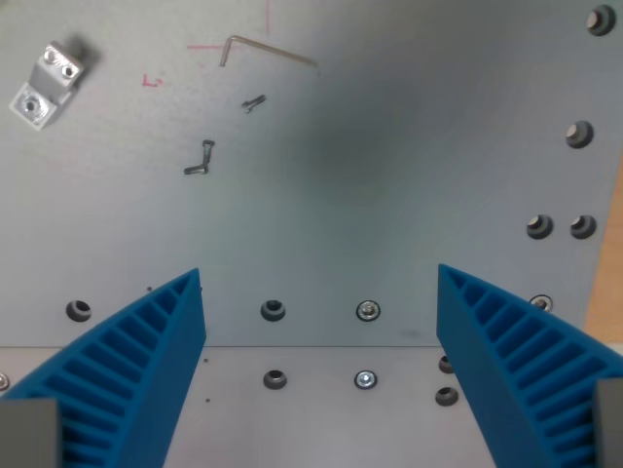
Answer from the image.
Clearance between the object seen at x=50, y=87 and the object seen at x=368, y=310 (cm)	23
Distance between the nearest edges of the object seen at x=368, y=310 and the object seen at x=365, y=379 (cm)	4
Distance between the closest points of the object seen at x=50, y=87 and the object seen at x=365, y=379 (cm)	28
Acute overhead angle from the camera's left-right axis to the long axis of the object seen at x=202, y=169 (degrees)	54
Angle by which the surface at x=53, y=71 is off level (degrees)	10
